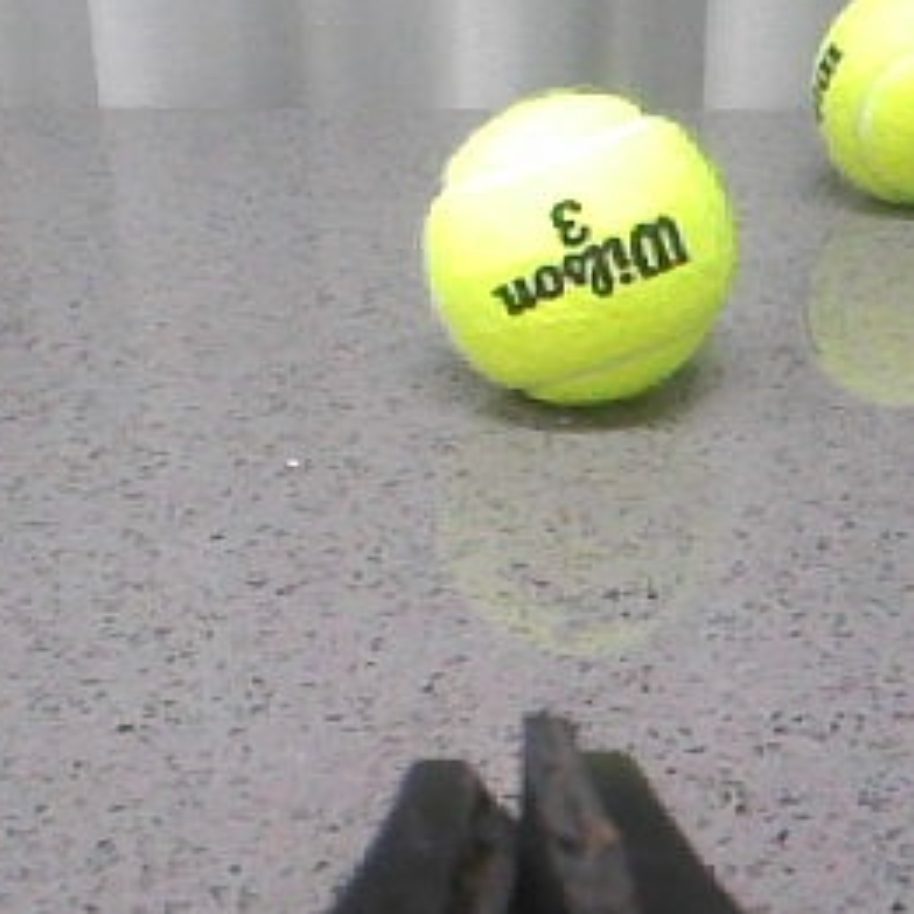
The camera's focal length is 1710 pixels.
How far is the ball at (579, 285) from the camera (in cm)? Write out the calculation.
Actual size ≈ 6.6 cm
Opposite edges: (579, 92), (579, 404)
Size in pixels = 404 - 92 = 312 px
Distance from the camera = focal length × actual size / size in pixels = 1710 × 6.6 / 312 = 36.2 cm
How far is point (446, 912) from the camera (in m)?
0.093
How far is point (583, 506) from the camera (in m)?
0.338
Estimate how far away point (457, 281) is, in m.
0.360
